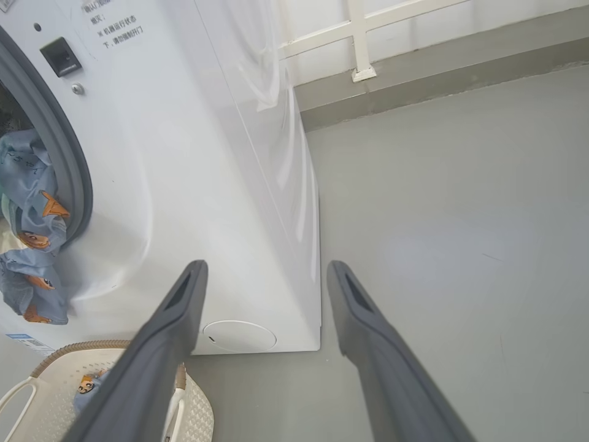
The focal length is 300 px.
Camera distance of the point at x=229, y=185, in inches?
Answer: 8.9 in
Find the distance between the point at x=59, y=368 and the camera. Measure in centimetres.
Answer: 40.1 cm
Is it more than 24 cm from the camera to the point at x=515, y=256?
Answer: yes
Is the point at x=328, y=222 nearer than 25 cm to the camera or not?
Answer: no
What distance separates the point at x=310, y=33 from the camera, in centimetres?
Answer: 85.2 cm
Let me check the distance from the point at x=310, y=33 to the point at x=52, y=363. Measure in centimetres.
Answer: 95.3 cm
